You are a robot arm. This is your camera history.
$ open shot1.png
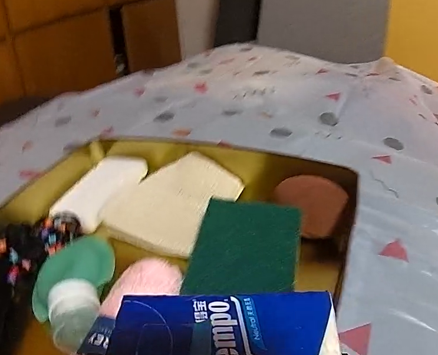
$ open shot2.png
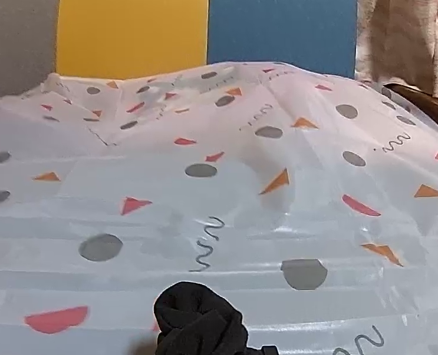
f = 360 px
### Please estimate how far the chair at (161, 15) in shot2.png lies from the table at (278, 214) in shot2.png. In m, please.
Just about 0.711 metres.

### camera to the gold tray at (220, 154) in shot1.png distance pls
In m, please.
Roughly 0.329 metres from the viewpoint.

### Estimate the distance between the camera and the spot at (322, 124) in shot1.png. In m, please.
Depth: 0.519 metres.

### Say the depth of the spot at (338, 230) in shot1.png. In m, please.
Its depth is about 0.262 metres.

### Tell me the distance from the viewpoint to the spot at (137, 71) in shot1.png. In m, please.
Its depth is about 1.329 metres.

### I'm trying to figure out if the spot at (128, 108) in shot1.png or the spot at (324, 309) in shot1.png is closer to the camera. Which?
The nearer one is the spot at (324, 309) in shot1.png.

